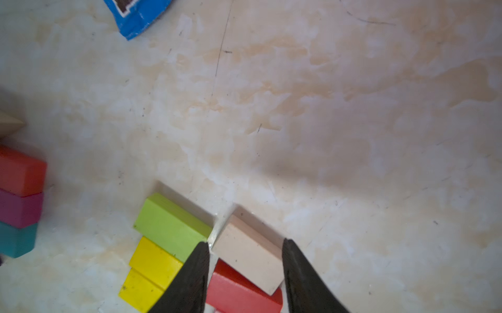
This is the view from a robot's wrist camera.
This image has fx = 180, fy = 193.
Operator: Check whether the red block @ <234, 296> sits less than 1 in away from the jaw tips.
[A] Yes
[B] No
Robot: B
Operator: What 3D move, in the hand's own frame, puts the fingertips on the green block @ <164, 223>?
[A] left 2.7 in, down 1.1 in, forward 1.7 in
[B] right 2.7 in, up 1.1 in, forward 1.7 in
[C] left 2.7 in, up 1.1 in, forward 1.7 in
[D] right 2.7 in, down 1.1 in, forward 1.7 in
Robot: A
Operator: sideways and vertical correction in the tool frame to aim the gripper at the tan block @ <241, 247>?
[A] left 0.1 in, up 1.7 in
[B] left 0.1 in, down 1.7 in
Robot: B
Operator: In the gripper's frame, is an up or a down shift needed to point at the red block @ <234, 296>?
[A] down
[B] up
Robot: A
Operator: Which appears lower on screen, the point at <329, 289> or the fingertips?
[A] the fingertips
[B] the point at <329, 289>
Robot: B
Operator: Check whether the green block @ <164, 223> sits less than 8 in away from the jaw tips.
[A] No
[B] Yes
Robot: B
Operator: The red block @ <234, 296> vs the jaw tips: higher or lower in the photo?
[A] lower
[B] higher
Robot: A
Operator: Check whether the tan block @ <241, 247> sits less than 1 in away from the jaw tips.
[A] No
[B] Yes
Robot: A
